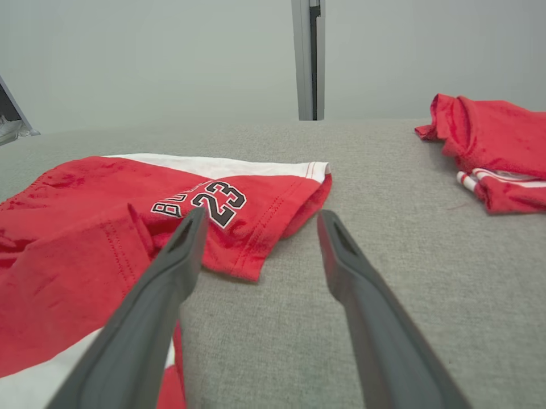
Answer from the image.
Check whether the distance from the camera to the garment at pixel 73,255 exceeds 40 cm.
No.

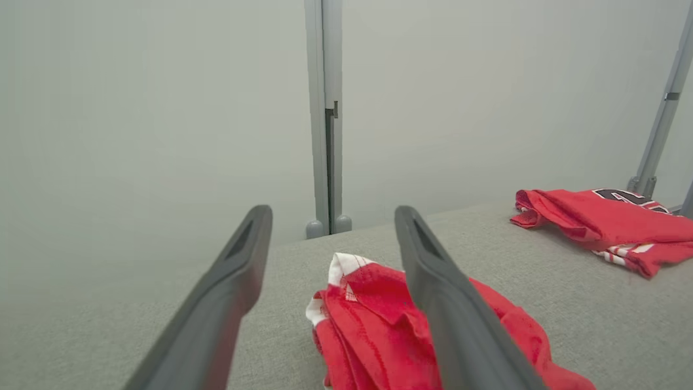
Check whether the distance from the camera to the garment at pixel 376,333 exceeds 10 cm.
Yes.

